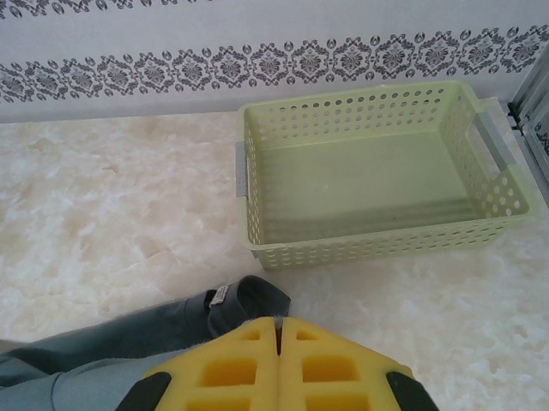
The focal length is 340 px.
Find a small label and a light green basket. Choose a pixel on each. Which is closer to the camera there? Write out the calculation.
Small label: at (218, 299), depth ≈ 34.9 cm
Light green basket: at (369, 173), depth ≈ 46.0 cm
Compare the depths: 34.9 < 46.0
Closer to the camera: small label
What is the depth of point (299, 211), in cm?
44.0
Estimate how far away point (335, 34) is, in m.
0.46
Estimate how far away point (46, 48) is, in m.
0.48
